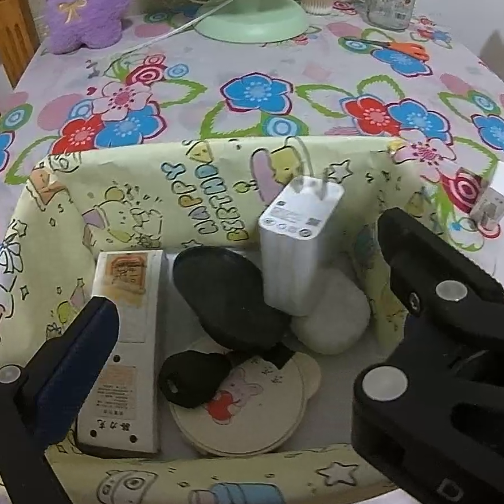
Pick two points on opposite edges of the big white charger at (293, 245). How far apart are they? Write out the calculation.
Actual size ≈ 7.1 cm
Endpoints: (278, 308), (310, 176)
Apparent size = √((310 − 278)² + (308 − 176)²) = 136 px
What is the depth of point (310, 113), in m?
0.342
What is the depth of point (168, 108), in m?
0.344
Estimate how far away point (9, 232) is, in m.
0.130
